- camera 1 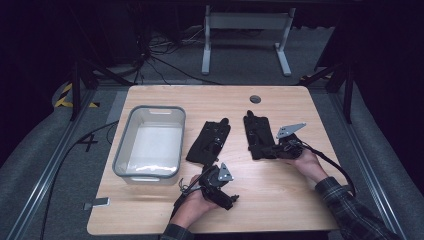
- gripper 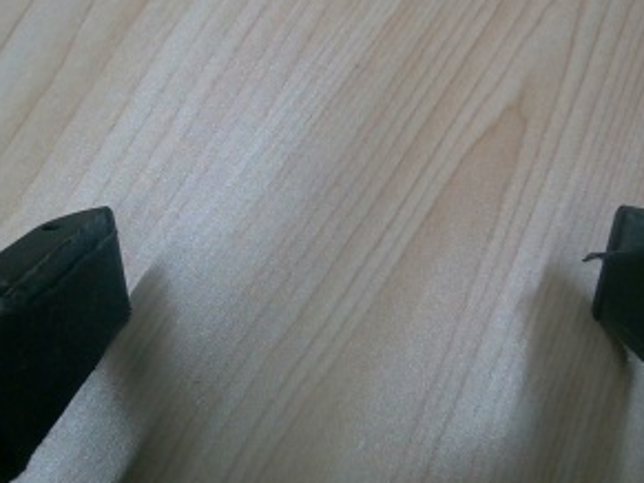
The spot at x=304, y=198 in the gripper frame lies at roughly 10.4 cm from the camera.
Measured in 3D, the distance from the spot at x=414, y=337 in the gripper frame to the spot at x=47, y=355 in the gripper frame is 6.2 cm.
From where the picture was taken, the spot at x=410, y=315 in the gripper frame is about 9.5 cm away.
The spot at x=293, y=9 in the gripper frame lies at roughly 12.5 cm from the camera.
